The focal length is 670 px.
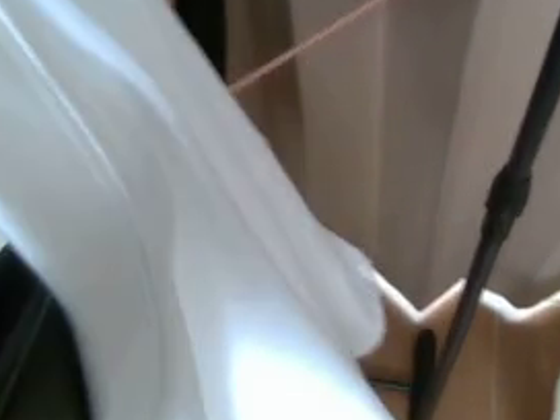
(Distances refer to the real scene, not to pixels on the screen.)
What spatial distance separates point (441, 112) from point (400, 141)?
0.348ft

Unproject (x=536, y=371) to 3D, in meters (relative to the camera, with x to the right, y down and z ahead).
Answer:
(0.509, 0.320, 1.263)

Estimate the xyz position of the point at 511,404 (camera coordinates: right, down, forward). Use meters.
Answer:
(0.447, 0.374, 1.232)

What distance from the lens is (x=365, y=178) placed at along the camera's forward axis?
1055mm

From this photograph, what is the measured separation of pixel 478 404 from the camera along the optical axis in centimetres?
123.9

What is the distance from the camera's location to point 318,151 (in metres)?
1.00

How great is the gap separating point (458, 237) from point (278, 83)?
450 millimetres

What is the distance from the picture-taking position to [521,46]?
2.478 ft

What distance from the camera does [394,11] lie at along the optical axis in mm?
756

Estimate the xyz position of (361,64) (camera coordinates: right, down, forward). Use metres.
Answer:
(0.109, -0.189, 0.847)

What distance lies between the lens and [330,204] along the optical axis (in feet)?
3.69

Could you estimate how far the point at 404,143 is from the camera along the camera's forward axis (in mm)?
960

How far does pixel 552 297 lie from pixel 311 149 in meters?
0.61

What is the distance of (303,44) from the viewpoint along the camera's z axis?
0.82 metres

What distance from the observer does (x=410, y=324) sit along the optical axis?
134.1 centimetres
